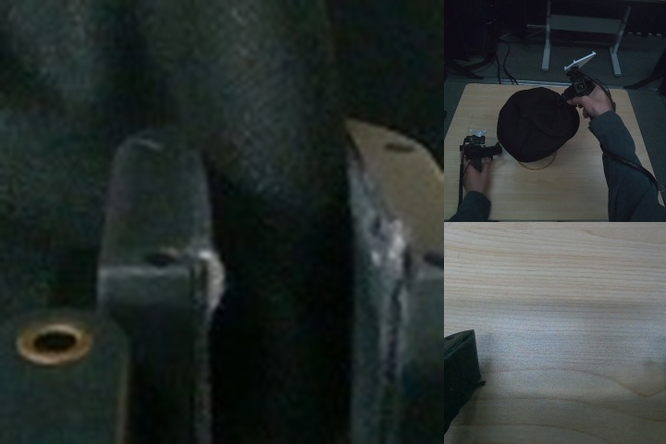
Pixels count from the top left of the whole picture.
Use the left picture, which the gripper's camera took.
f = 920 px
Find the distance between the surface at <31, 348> and the camera. Use centimeters. Answer in JSON. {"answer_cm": 7.6}
If I'm looking through this camera, how far away is the surface at <52, 107> in centimeters? Answer in JSON. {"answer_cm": 13.2}
What is the direct line distance between the surface at <99, 99> and the surface at <31, 348> in centimeters? Answer in JSON. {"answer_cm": 6.0}
